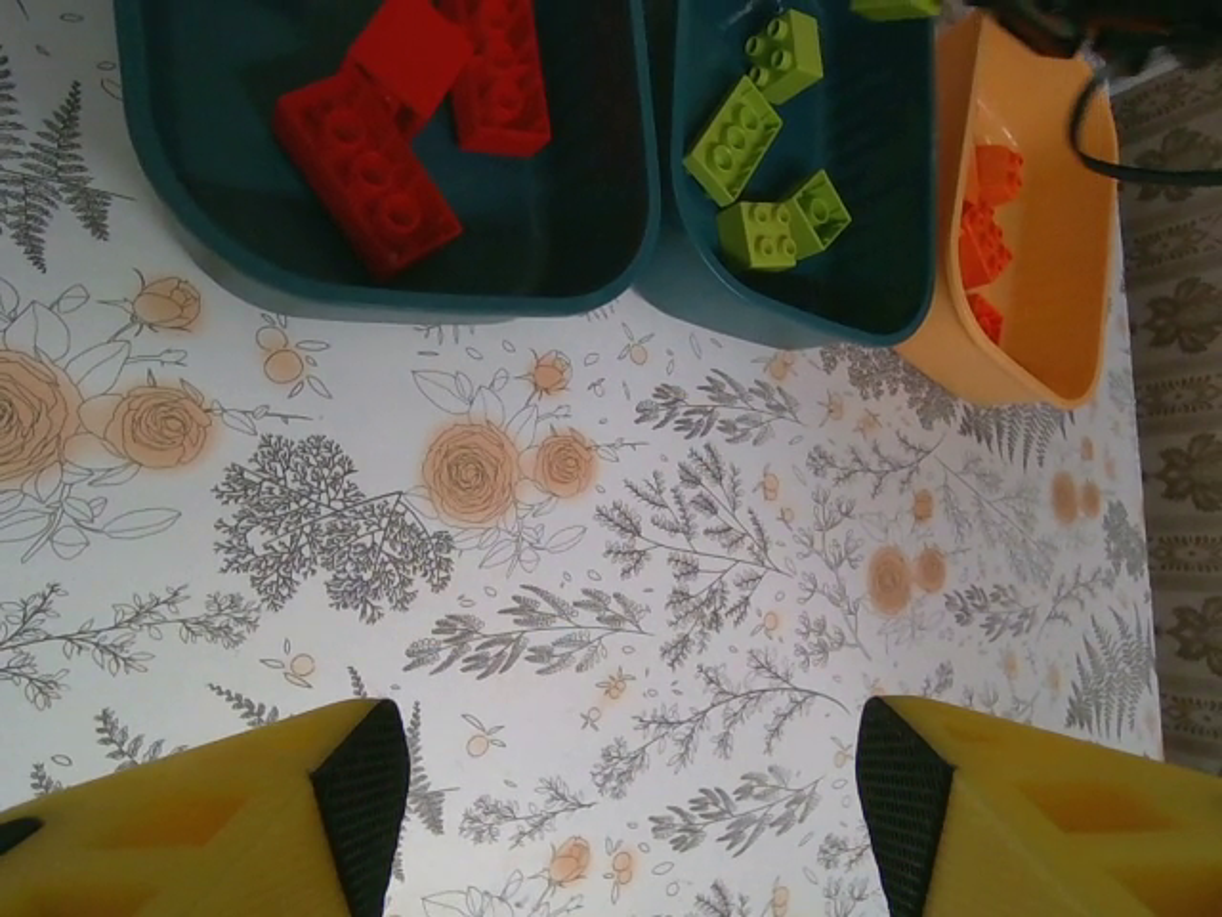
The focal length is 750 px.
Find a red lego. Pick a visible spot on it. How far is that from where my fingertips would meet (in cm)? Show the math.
Where the fingertips would meet: at (631, 732), depth ≈ 9.4 cm
Red lego: at (337, 128), depth ≈ 25.0 cm
Forward = object depth - fingertip depth = 25.0 - 9.4 = 15.6 cm
Right of the fingertips ≈ -9.7 cm
Down from the fingertips ≈ -14.6 cm
Straight-line distance = sqrt(forward^2 + right^2 + down^2) = sqrt(15.6^2 + (-9.7)^2 + (-14.6)^2) = 23.5 cm
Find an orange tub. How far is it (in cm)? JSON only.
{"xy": [1007, 96], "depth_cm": 50.8}
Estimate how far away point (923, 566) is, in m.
0.444
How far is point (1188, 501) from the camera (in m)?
0.651
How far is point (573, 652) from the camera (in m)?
0.309
